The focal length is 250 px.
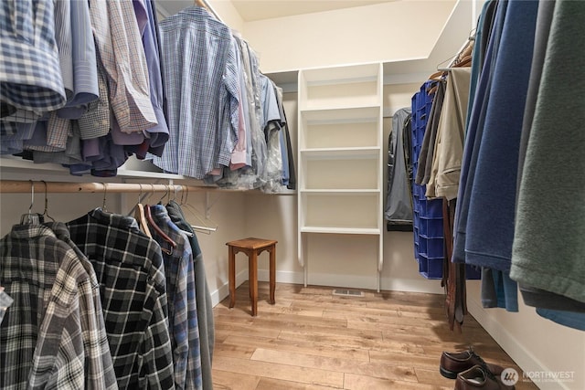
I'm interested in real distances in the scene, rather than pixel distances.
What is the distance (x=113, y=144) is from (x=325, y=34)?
2.34 meters

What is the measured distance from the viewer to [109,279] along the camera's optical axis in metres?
0.71

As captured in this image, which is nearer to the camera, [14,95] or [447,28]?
[14,95]

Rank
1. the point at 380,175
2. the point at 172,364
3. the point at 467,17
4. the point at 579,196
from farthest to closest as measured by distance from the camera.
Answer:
the point at 380,175, the point at 467,17, the point at 172,364, the point at 579,196

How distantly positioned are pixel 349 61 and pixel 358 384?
2447 millimetres

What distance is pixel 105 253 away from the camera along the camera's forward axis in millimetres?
721

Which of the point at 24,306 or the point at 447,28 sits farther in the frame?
the point at 447,28

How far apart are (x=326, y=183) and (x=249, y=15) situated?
1808 millimetres

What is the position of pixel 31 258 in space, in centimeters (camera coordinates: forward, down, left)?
(59, 15, 60)

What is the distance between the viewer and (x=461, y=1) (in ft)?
4.36

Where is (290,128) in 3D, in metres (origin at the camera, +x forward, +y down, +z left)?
(2.54, -0.67, 0.02)

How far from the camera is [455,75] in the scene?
1.14 m

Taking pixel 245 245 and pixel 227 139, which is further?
pixel 245 245

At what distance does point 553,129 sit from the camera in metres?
0.38

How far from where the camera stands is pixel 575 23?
0.37 meters

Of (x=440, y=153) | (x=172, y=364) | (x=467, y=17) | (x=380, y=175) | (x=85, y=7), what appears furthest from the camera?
(x=380, y=175)

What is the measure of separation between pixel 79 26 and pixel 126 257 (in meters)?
0.56

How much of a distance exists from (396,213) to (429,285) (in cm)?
77

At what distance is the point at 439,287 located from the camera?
223cm

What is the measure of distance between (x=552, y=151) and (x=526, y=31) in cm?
29

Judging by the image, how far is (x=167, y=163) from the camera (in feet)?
3.99

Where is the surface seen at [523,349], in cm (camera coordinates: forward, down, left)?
(130, 79, -118)

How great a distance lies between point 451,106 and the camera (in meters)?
1.13
